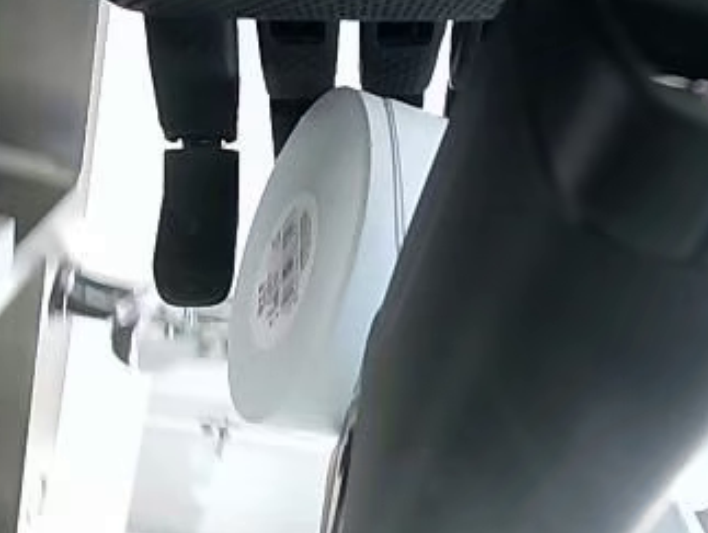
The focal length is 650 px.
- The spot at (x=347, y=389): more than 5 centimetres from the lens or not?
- yep
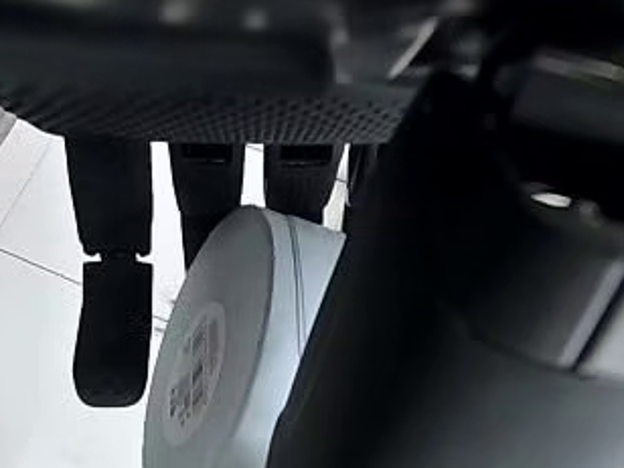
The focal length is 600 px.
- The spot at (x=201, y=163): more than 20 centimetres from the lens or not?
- nope
